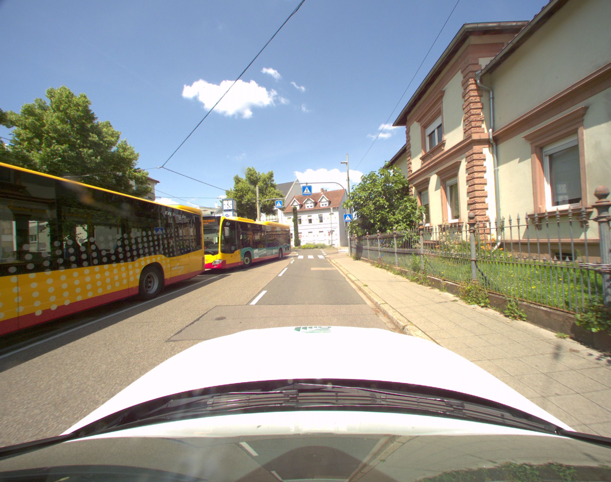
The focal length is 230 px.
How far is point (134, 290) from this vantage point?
227 inches

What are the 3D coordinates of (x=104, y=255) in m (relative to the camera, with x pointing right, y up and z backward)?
(-4.90, -0.37, -5.46)

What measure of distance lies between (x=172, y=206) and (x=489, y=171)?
457 inches

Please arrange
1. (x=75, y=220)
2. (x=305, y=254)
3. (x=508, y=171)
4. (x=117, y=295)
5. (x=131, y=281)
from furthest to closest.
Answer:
(x=305, y=254) > (x=508, y=171) > (x=75, y=220) > (x=131, y=281) > (x=117, y=295)

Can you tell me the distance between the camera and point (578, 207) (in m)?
2.76

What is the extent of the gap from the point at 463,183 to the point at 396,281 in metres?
5.51

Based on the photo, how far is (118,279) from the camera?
537 centimetres

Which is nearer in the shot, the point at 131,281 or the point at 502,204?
the point at 131,281

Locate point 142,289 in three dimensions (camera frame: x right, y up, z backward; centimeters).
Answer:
(-444, -130, -608)

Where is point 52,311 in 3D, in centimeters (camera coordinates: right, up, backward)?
(-444, -123, -394)

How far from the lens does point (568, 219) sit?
9.36 feet

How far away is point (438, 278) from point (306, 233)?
150ft

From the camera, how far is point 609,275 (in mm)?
2494

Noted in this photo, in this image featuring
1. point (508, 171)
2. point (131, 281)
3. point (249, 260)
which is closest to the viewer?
point (131, 281)

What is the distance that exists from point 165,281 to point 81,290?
2673 millimetres

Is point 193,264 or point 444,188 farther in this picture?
point 444,188

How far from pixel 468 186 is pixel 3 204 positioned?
12851 millimetres

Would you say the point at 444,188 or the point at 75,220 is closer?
the point at 75,220

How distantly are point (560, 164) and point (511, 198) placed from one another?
4.98ft

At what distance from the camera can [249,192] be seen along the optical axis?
91.9 ft

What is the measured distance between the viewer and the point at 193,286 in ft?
26.7

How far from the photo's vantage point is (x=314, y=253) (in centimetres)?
2694

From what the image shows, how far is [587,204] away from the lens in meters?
2.60
